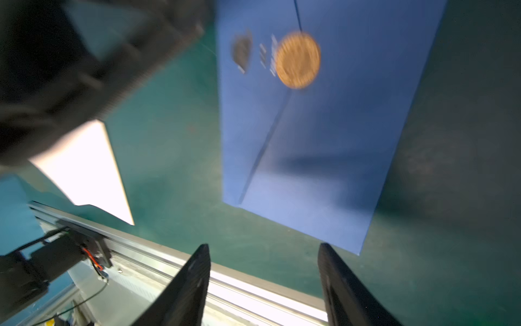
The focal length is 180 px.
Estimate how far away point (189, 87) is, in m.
0.143
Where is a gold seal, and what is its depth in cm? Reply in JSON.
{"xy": [297, 56], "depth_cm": 10.3}
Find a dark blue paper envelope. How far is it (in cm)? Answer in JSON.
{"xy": [310, 184], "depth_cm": 12.5}
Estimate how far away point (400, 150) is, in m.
0.097
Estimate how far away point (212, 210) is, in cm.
17.9
